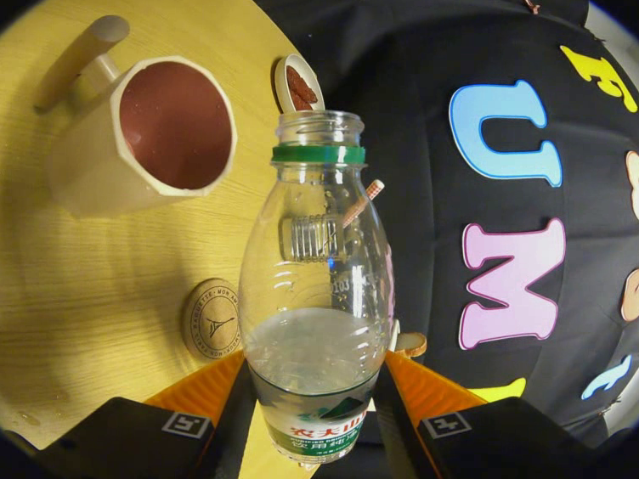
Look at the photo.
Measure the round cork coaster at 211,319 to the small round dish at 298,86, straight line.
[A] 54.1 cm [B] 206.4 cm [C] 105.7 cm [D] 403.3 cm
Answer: A
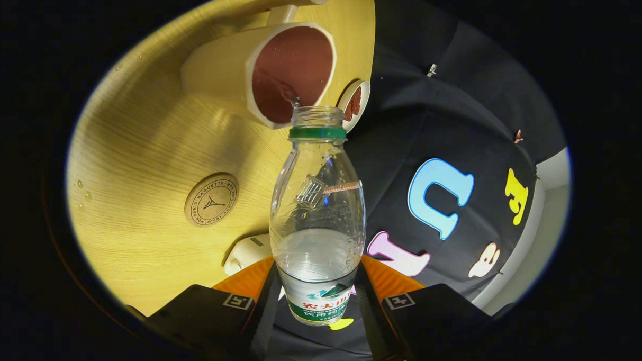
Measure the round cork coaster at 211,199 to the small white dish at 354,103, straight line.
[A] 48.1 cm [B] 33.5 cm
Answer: A
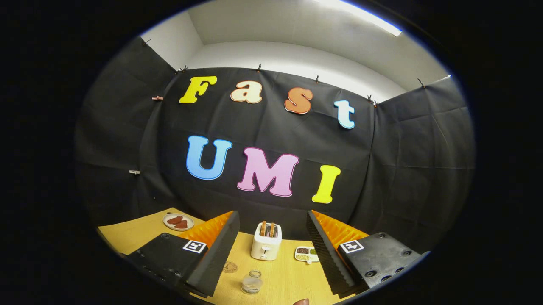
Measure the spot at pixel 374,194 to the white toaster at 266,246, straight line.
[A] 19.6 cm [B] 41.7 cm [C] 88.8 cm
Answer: C
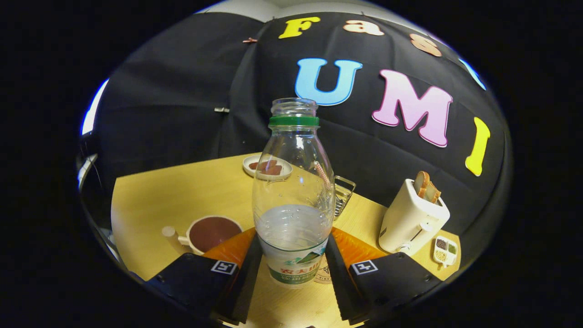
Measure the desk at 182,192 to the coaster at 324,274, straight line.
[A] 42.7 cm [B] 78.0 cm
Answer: A
